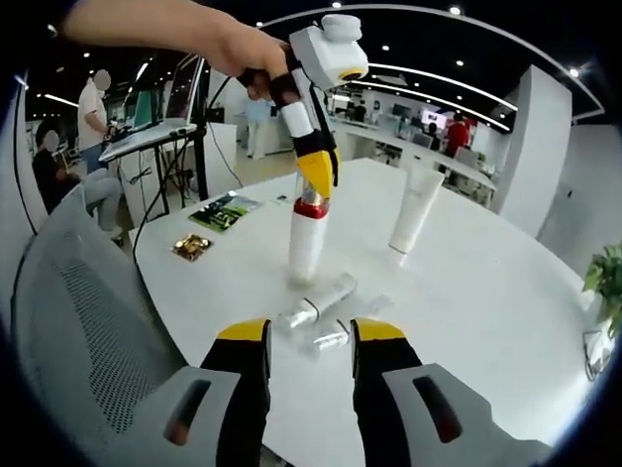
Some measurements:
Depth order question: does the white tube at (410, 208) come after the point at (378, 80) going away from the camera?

no

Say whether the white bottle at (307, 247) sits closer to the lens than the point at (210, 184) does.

yes

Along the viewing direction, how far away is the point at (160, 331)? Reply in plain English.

The depth is 8 inches.

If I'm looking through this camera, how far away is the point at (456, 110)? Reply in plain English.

The camera is 153 inches from the point at (456, 110).

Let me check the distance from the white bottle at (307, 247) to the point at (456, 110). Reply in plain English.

Close to 247 inches.

